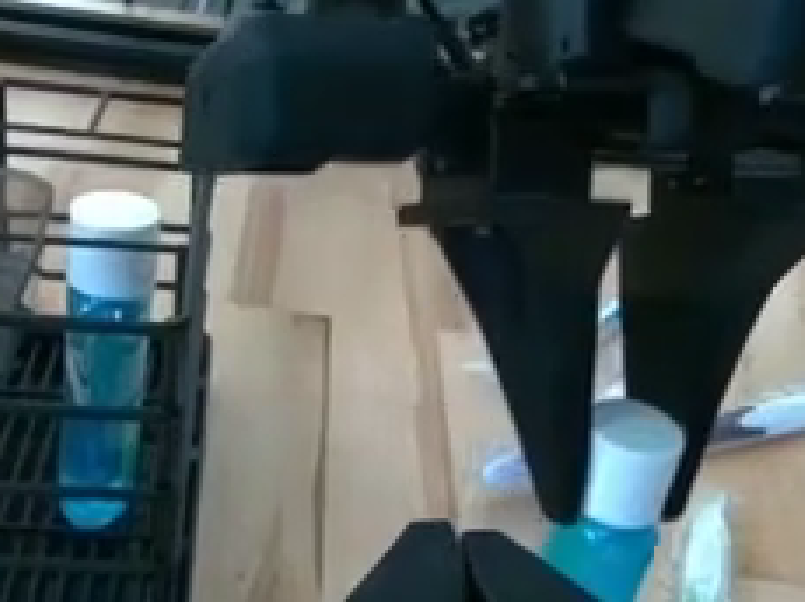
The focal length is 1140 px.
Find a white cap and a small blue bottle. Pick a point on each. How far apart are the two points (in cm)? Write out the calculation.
White cap: pixel (638, 439), depth ≈ 25.4 cm
Small blue bottle: pixel (110, 218), depth ≈ 30.5 cm
Offset across the image ≈ 14.1 cm
Depth offset = 30.5 − 25.4 = 5.1 cm
Total distance = √(offset across the image² + depth offset²) = √(14.1² + 5.1²) = 15.0 cm
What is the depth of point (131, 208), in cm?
31.5
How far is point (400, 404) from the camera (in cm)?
45.2
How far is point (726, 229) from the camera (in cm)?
25.8
